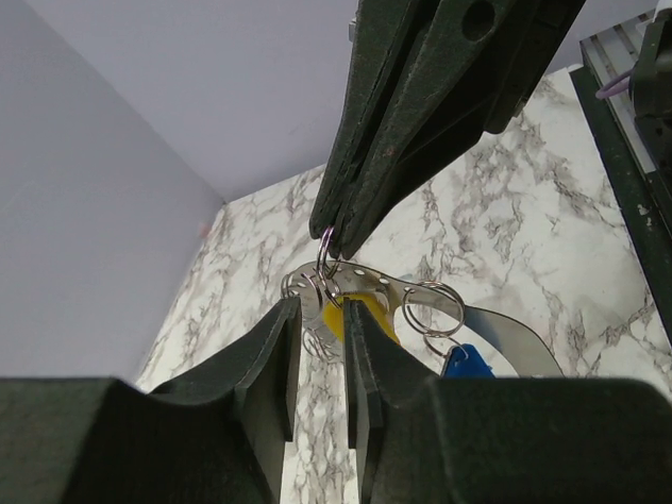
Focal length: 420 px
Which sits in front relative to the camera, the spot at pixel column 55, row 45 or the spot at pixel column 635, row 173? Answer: spot at pixel column 635, row 173
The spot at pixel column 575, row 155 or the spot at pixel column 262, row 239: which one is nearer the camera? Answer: spot at pixel column 575, row 155
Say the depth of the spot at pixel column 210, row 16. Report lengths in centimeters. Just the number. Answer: 66
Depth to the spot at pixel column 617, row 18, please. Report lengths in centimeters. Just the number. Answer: 58
